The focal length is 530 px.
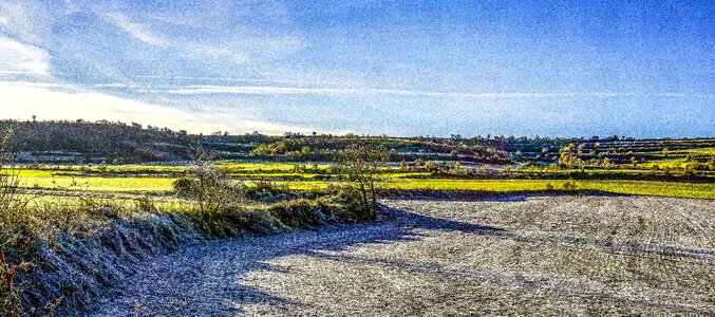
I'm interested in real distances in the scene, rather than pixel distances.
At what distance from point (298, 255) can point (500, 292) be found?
8.72 meters

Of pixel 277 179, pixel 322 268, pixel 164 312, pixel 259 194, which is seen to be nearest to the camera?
pixel 164 312

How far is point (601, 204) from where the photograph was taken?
51.1 meters

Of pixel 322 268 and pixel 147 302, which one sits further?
pixel 322 268

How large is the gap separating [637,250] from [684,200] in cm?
3828

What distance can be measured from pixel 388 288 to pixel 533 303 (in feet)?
14.0

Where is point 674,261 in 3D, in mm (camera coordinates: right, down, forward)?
(13533, 4398, 22703)

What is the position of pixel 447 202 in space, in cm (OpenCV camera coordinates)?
(837, 409, 4956)

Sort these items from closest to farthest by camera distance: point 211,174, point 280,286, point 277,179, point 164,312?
point 164,312 → point 280,286 → point 211,174 → point 277,179

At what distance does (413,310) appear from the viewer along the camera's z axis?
14148 millimetres

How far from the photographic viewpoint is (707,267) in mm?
21484

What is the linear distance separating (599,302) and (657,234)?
20.0 meters

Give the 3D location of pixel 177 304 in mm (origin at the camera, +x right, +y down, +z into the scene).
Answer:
(-4687, 3818, 13875)

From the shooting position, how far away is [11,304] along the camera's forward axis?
22.2 ft

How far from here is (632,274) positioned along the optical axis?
19703 mm

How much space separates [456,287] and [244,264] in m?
7.74

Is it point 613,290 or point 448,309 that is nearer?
point 448,309

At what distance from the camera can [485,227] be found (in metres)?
33.2

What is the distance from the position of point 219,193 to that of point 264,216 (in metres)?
3.07

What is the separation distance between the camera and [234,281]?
1672cm

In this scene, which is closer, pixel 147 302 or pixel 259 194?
pixel 147 302

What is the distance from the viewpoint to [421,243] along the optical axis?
26.0 metres

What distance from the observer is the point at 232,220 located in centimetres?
2681
